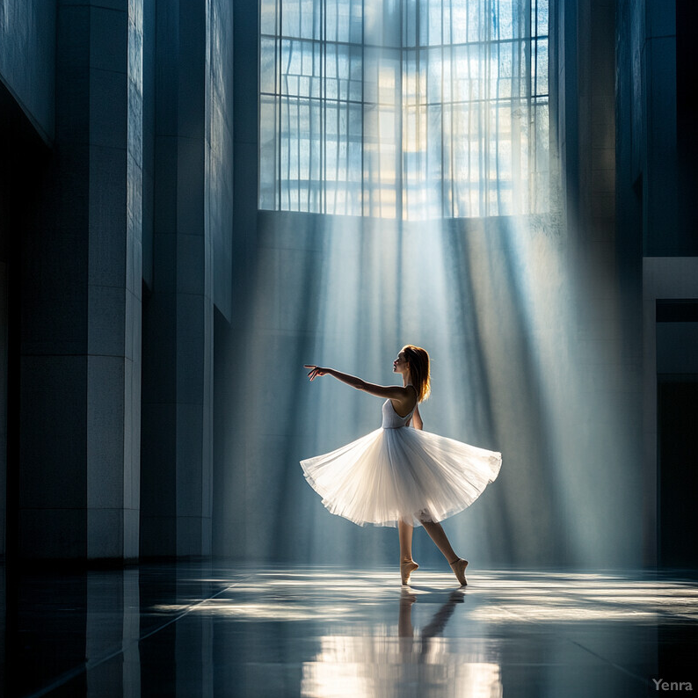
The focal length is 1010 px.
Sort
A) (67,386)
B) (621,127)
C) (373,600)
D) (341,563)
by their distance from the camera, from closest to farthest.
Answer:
(373,600) → (67,386) → (341,563) → (621,127)

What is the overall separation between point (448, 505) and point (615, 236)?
1496 centimetres

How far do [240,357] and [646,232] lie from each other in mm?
11297

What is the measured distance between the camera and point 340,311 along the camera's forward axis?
26298mm

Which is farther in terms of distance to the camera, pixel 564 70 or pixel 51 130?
pixel 564 70

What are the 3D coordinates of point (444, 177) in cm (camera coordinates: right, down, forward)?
(252, -454, 2657)

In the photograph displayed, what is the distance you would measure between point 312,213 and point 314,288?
196 centimetres

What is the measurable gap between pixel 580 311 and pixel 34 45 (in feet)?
47.7

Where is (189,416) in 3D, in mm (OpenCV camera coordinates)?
(-2784, 1173, 17543)

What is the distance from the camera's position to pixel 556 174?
80.6 feet

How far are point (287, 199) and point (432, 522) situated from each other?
741 inches

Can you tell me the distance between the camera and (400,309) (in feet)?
88.3

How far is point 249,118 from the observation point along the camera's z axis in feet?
82.9

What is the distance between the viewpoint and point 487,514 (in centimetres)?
2581

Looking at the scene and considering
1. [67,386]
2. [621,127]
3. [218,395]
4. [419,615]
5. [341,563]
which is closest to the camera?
[419,615]

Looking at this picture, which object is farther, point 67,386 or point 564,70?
point 564,70

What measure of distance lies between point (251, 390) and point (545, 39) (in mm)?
11515

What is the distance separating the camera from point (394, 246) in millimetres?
26722

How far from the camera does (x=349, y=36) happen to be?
86.8ft

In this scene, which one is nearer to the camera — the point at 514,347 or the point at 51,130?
the point at 51,130

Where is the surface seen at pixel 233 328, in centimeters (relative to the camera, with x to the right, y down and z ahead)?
(-290, -52, 2523)

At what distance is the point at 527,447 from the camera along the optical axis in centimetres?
2563

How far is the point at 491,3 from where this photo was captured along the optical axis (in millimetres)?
26214
